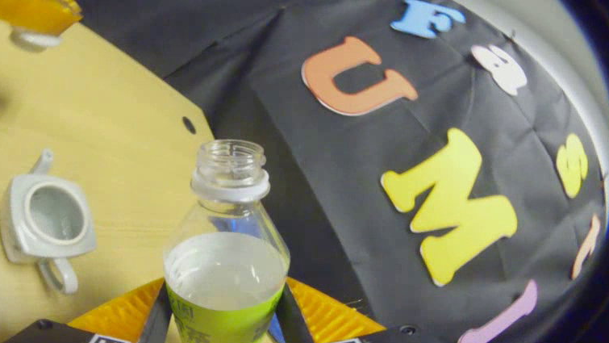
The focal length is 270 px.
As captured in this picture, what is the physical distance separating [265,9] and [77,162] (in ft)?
3.219

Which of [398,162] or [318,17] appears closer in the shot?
[398,162]

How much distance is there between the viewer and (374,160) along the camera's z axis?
0.657 meters

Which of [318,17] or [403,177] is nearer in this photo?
[403,177]

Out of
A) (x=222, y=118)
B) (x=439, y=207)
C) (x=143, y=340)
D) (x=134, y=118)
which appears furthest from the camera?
(x=222, y=118)

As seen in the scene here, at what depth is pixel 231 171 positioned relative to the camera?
0.287ft

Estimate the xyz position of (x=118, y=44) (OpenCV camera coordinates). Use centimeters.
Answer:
(-51.9, -44.5, 52.6)

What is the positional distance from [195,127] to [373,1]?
1.062 m

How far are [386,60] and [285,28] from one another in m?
0.436

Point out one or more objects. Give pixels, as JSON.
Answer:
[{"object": "pale lid", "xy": [32, 39]}, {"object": "teapot", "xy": [44, 224]}]

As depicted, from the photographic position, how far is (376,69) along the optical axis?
77.3 centimetres

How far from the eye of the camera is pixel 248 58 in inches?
34.60

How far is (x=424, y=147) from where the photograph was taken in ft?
2.131

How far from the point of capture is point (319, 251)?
60.0 cm

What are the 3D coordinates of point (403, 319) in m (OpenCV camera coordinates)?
(0.279, 0.397, 0.500)

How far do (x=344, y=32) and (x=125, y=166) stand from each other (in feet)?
3.047

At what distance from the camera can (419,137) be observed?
66.2 centimetres

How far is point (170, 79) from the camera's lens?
869 millimetres
